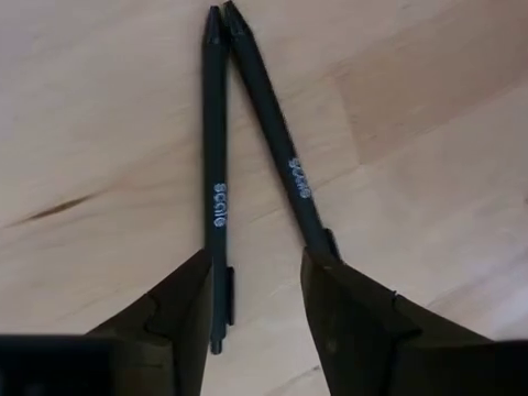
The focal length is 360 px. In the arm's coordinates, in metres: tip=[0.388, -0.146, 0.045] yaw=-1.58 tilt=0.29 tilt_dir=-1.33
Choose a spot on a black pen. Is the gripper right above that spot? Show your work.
Black pen: at (215, 51)
Where the gripper would land: (209, 216)
Error right in the image ≈ 0.003 m
Error up in the image ≈ 0.067 m
Image right, in the arm's axes = (cos(yaw), sin(yaw)) = (cos(-1.58), sin(-1.58)) = (-0.009, -1.000)
Image up, in the arm's axes = (-sin(yaw), cos(yaw)) = (1.000, -0.009)
Move = error right * image right + error up * image up = 0.003 * (-0.009, -1.000) + 0.067 * (1.000, -0.009) = (0.067, -0.004) m
Target = tip + move = (0.388, -0.146) + (0.067, -0.004) = (0.455, -0.150) m
Distance to move = sqrt(0.067^2 + (-0.004)^2) = 0.067 m
Lined up (within 0.02 m)? 0.067 >= 0.02, so no
